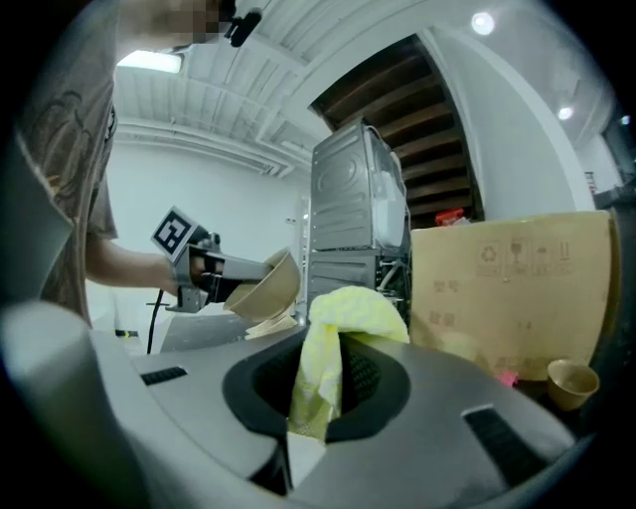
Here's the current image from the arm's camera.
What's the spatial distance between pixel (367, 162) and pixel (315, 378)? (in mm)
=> ~867mm
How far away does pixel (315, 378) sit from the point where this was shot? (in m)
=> ~0.078m
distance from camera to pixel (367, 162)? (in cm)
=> ~69.9cm
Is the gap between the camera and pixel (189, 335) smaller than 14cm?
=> no
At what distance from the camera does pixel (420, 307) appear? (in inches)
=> ~11.8in
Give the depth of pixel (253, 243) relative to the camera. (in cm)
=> ~212.2cm
